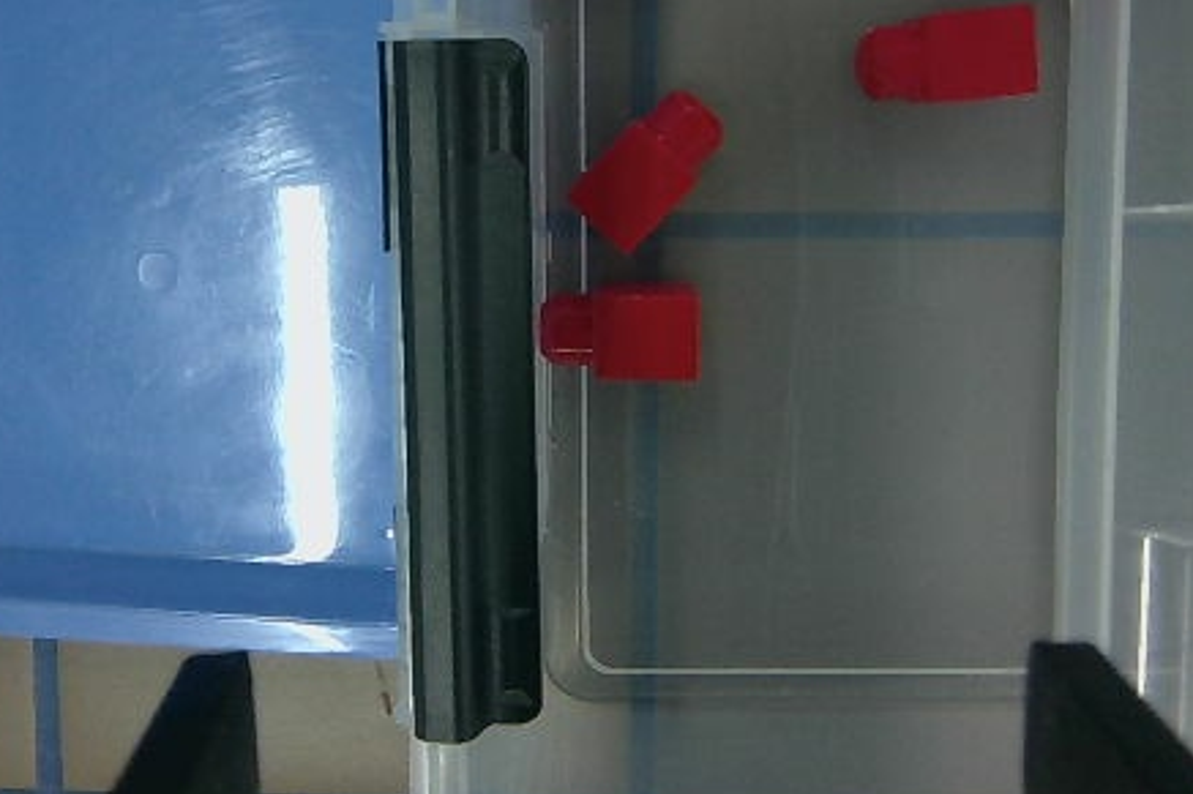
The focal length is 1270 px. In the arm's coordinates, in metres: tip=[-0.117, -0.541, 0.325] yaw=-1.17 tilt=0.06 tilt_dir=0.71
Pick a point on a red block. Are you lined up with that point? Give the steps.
Red block: at (631, 331)
Where the gripper would land: (590, 335)
Gap right in the image ≈ 0.015 m
Gap up in the image ≈ 0.001 m
Image right, in the arm's axes = (cos(yaw), sin(yaw)) = (cos(-1.17), sin(-1.17)) = (0.390, -0.921)
Image up, in the arm's axes = (-sin(yaw), cos(yaw)) = (0.921, 0.390)
Move = gap right × image right + gap up × image up = 0.015 × (0.390, -0.921) + 0.001 × (0.921, 0.390) = (0.007, -0.013) m
Target = tip + move = (-0.117, -0.541) + (0.007, -0.013) = (-0.110, -0.554) m
Length of the move = √(0.007² + (-0.013)²) = 0.015 m
Lined up (within 0.02 m)? 0.015 < 0.02, so yes
